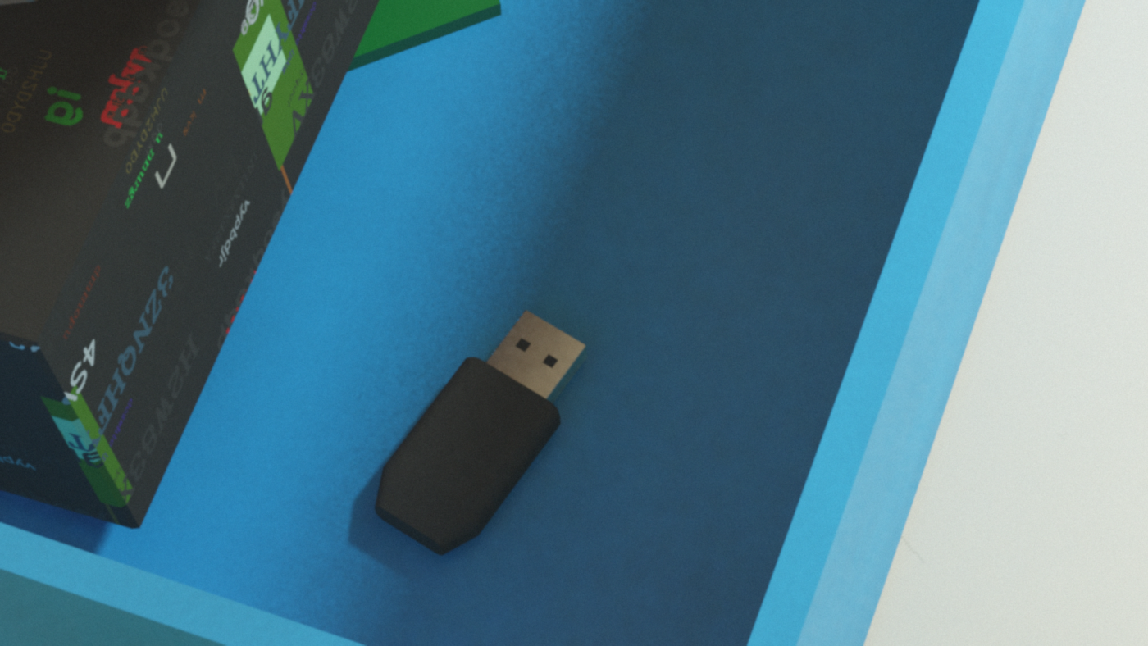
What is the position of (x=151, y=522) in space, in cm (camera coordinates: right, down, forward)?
(-6.7, 3.2, 52.6)

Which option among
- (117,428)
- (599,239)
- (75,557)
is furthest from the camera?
(599,239)

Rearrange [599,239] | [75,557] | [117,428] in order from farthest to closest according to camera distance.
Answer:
[599,239]
[117,428]
[75,557]

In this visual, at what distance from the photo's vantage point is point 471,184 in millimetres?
552

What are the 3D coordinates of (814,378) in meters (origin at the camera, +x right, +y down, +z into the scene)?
(0.039, 0.009, 0.535)

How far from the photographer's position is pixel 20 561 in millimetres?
397

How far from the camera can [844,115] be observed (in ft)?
1.825

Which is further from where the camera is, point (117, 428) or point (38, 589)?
point (117, 428)

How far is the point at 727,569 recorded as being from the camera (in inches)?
20.48

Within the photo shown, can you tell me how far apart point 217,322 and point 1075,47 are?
0.156 metres

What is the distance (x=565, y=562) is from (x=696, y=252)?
5.9 centimetres

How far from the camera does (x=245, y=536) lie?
52.4 centimetres

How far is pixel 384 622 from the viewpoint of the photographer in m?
0.517

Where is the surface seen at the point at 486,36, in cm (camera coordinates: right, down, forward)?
(-1.5, -4.9, 56.5)

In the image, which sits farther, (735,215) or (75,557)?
(735,215)

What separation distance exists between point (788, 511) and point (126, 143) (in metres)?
0.123

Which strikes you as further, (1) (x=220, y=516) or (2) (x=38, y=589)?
(1) (x=220, y=516)

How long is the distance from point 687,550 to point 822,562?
128mm

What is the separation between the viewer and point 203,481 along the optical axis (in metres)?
0.529

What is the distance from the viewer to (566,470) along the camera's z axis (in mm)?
528

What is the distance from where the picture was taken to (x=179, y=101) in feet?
1.598

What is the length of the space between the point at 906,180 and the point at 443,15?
83mm

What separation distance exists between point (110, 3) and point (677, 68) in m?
0.114
